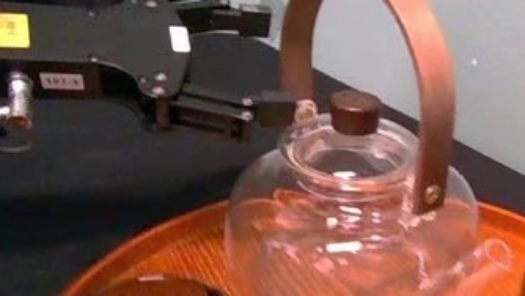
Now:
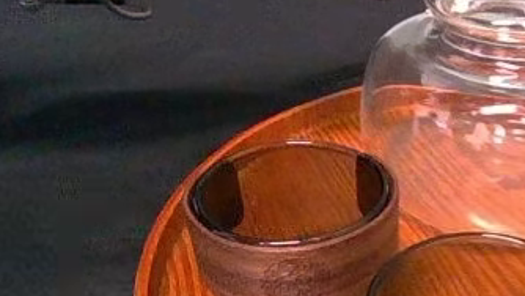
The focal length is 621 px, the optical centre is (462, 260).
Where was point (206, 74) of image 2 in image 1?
[91, 178]
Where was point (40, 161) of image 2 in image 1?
out of view
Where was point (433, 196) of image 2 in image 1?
out of view
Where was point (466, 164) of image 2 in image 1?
[310, 289]
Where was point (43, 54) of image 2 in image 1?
out of view
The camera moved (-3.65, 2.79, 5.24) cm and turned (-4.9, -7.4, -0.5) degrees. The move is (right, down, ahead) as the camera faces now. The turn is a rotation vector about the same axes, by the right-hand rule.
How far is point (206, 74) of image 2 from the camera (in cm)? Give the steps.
In image 1: (91, 178)
Lens distortion: small
With the camera's turn undone = (91, 178) rotated by (4.9, 7.4, 0.5) degrees = (189, 128)
Disparity in y = 128 − 74 = 54 px
Pixels from centre = 128 − 260 = -132 px
Depth = (focal length × move down − pixels from centre × move ahead) / disparity = (621 × 2.79 − (-132) × 5.24) / 54 = (1732.59 − (-691.68)) / 54 = 2424.27 / 54 = 44.9 cm
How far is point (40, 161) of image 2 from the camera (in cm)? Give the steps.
In image 1: out of view, so can't triangulate
Depth by eye ≈ 34.0 cm
